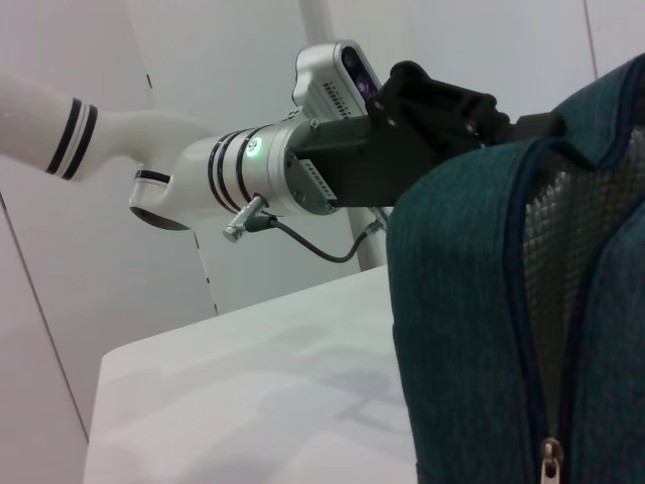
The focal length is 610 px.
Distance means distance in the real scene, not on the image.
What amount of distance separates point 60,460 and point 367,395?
147.1 cm

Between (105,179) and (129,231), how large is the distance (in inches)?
5.53

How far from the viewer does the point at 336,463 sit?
37.7cm

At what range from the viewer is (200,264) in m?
1.62

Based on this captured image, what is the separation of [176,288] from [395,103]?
1436mm

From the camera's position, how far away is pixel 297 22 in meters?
1.49

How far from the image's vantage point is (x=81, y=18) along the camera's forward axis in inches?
57.41

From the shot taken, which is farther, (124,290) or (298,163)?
(124,290)

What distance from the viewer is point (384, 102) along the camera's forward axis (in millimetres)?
269

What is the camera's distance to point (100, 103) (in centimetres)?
150.0

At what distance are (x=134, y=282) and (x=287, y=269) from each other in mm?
398

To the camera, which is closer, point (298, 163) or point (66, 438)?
point (298, 163)

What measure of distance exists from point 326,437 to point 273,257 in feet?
4.02

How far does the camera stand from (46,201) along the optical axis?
1.50m

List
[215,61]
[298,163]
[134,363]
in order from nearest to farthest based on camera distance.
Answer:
[298,163] < [134,363] < [215,61]

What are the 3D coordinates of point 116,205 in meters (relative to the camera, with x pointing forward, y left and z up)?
(1.546, 0.536, 0.097)

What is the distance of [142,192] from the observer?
42.8cm

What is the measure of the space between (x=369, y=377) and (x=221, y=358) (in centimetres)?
18.6

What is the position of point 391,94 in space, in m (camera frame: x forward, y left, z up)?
(0.266, -0.027, 0.065)

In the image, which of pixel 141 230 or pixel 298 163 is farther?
pixel 141 230

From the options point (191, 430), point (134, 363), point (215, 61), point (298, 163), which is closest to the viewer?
point (298, 163)

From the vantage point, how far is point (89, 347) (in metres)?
1.60

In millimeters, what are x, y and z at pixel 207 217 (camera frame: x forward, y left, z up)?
(418, 84, 18)
